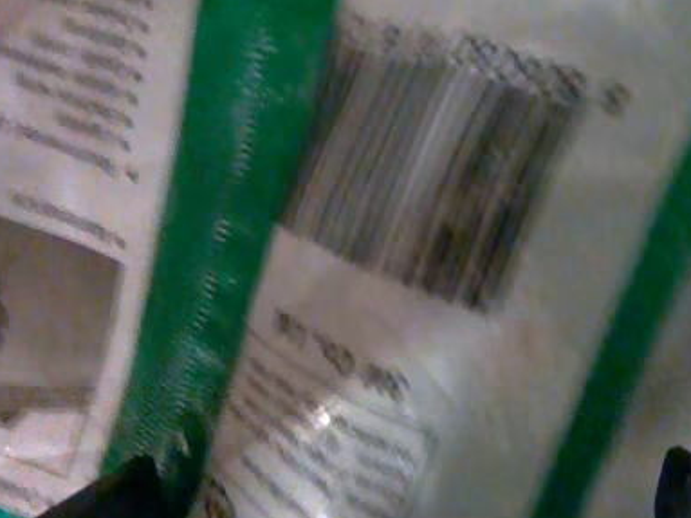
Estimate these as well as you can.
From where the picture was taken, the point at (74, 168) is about 0.108 meters away.
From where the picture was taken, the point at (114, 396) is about 0.109 meters away.
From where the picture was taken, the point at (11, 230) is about 0.111 meters away.
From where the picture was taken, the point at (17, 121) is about 0.111 meters away.
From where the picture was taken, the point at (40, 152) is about 0.109 meters away.
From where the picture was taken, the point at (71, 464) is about 0.110 meters away.
